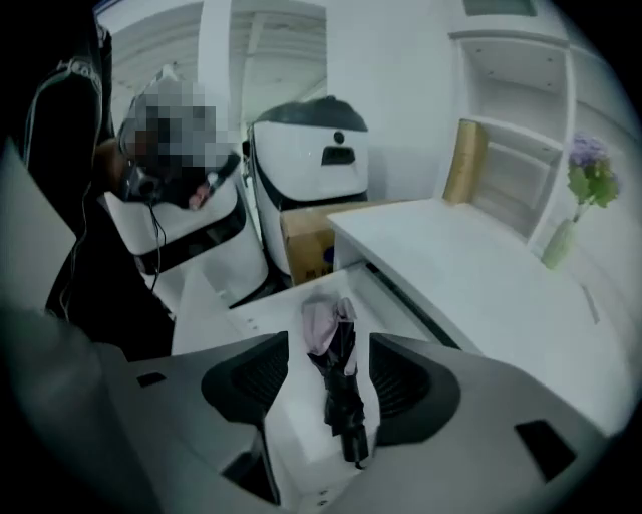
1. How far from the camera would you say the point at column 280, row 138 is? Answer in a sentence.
Looking through the camera, the point at column 280, row 138 is about 0.498 m away.
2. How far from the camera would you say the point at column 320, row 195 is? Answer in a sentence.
The estimated depth of the point at column 320, row 195 from the camera is 0.665 m.
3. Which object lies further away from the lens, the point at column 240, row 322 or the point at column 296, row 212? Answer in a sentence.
Checking the point at column 240, row 322 against the point at column 296, row 212, the farther from the camera turns out to be the point at column 296, row 212.
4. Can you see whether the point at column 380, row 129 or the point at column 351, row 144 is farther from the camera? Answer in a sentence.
In terms of distance to the camera, between the point at column 380, row 129 and the point at column 351, row 144 the larger belongs to the point at column 380, row 129.
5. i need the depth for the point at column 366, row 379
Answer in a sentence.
The camera sees the point at column 366, row 379 at a depth of 0.205 m.
